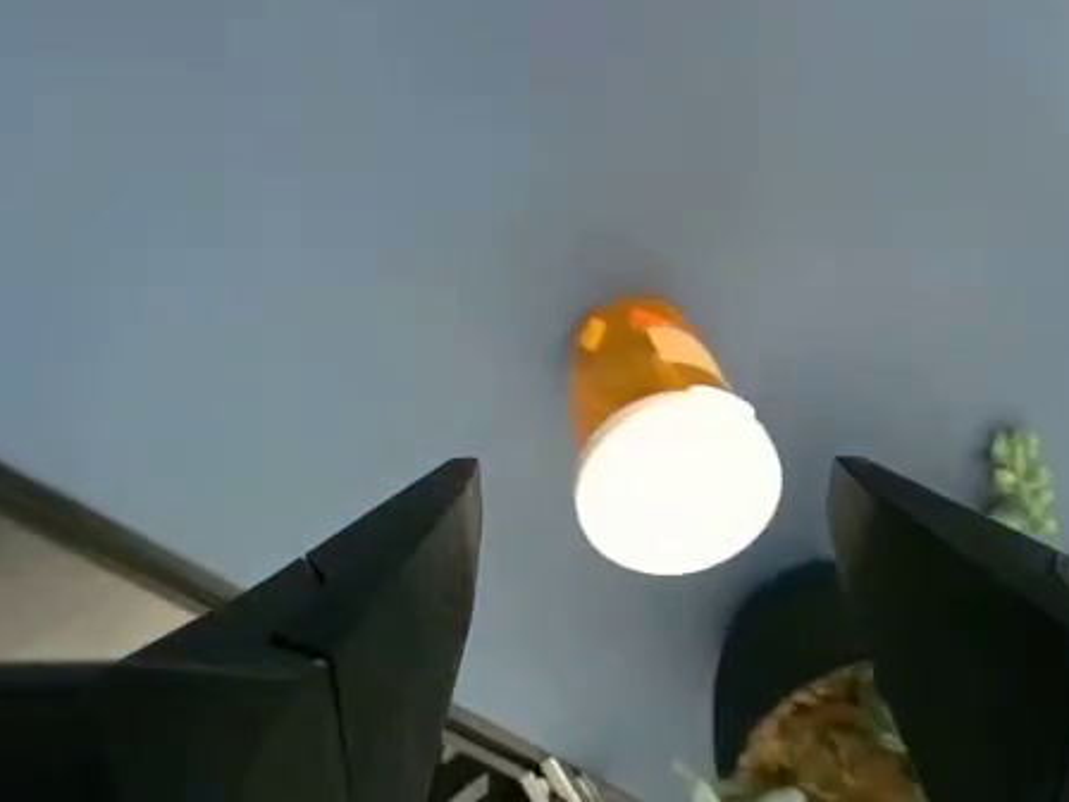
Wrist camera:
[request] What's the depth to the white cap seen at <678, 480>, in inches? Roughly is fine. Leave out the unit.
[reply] 7
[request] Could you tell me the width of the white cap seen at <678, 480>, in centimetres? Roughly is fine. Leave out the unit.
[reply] 5
